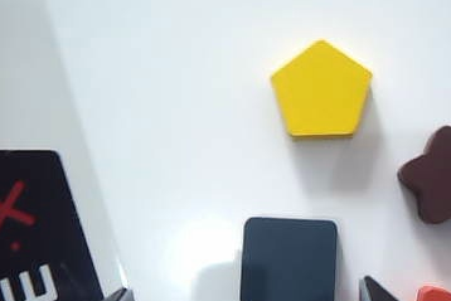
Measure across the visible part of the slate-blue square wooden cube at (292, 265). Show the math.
Real size ≈ 3.2 cm
Edge pixels: (242, 263), (336, 268)
Apparent size = √((336 - 242)² + (268 - 263)²) = 94 px
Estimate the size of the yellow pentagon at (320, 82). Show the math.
Real size ≈ 3.3 cm
Edge pixels: (320, 40), (322, 135)
Apparent size = √((322 - 320)² + (135 - 40)²) = 95 px
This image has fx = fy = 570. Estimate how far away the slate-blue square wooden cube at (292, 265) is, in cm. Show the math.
Depth = focal length × real size / apparent size = 570 × 3.2 / 94 = 19.4 cm
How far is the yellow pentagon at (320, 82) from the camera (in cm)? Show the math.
Depth = focal length × real size / apparent size = 570 × 3.3 / 95 = 19.8 cm
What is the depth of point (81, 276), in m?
0.26
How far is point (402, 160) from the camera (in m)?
0.21
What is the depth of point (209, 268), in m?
0.21
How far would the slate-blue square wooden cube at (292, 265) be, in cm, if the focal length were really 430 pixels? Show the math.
Depth = focal length × real size / apparent size = 430 × 3.2 / 94 = 14.6 cm
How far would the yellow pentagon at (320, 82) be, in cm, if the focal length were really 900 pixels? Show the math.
Depth = focal length × real size / apparent size = 900 × 3.3 / 95 = 31.3 cm
